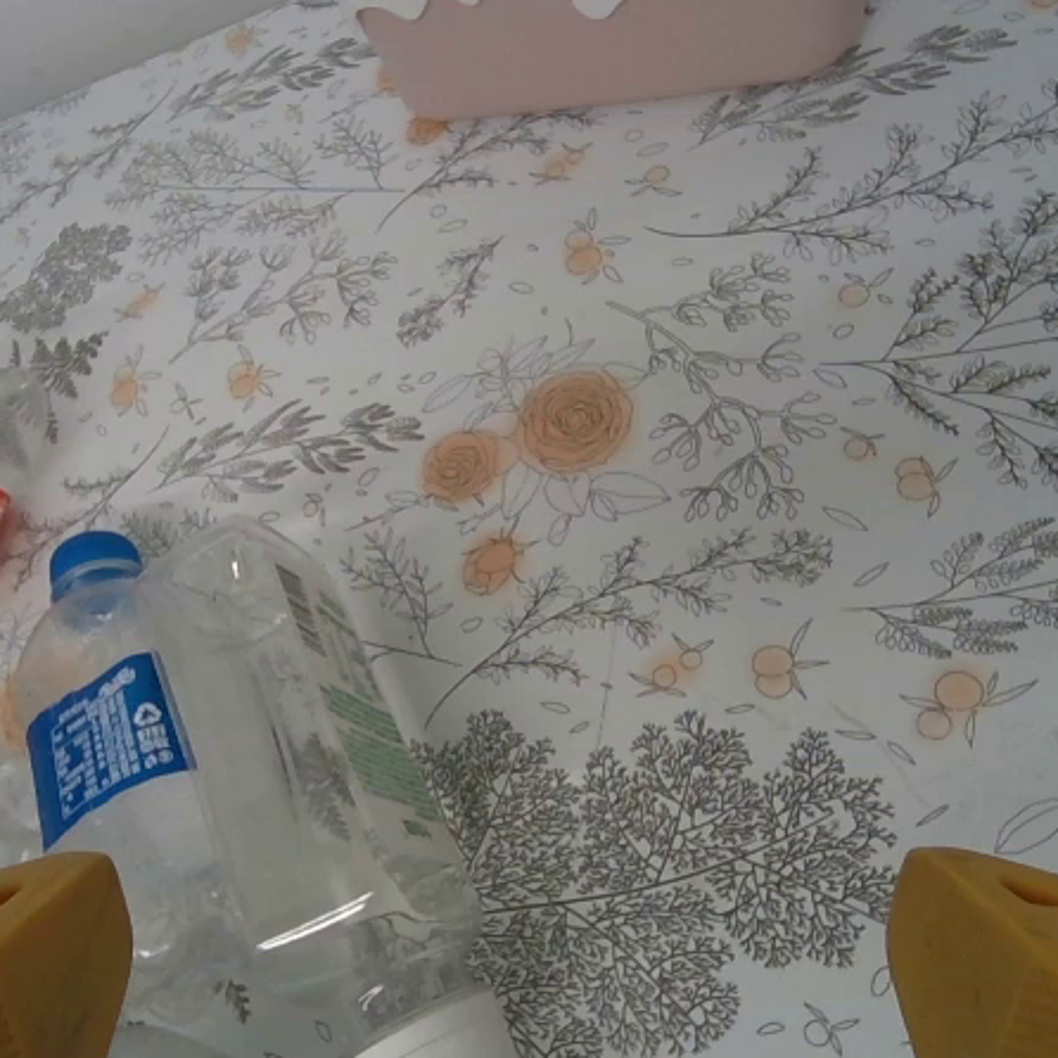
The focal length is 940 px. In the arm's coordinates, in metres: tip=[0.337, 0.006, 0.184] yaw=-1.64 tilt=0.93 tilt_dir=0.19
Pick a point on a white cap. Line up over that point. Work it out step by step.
White cap: at (456, 1052)
Going straight down, the gripper lands at: (720, 949)
Error right in the picture ≈ -0.055 m
Error up in the picture ≈ -0.022 m
Picture right, in the arm's axes = (cos(yaw), sin(yaw)) = (cos(-1.64), sin(-1.64)) = (-0.069, -0.998)
Picture up, in the arm's axes = (-sin(yaw), cos(yaw)) = (0.998, -0.069)
Move = error right × picture right + error up × picture up = -0.055 × (-0.069, -0.998) + (-0.022) × (0.998, -0.069) = (-0.018, 0.056) m
Goal = tip + move = (0.337, 0.006) + (-0.018, 0.056) = (0.319, 0.062) m
Length of the move = √((-0.018)² + 0.056²) = 0.059 m
Already lined up (within 0.02 m)? 0.059 ≥ 0.02, so no
